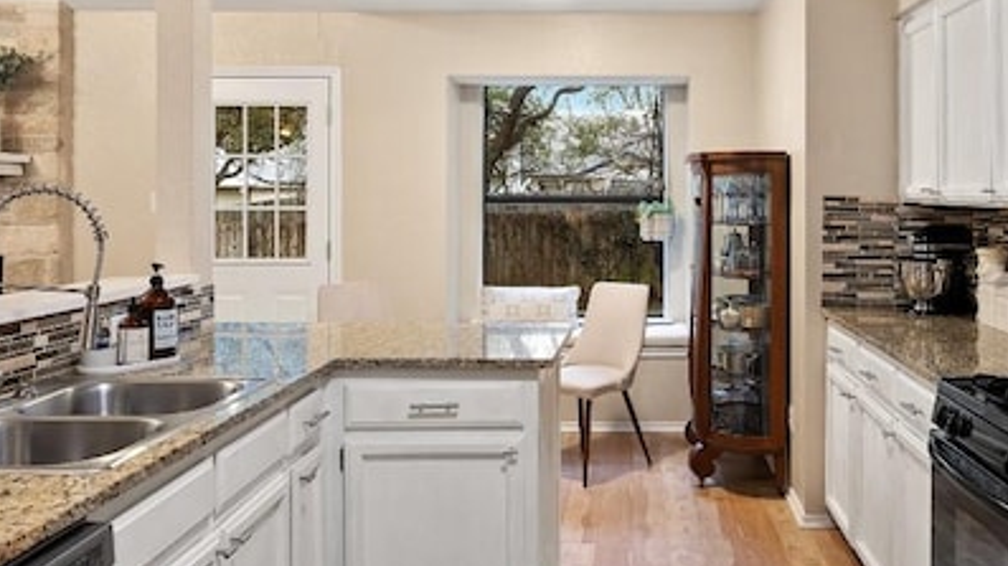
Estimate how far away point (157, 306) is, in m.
2.587
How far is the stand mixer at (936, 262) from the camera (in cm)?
395.3
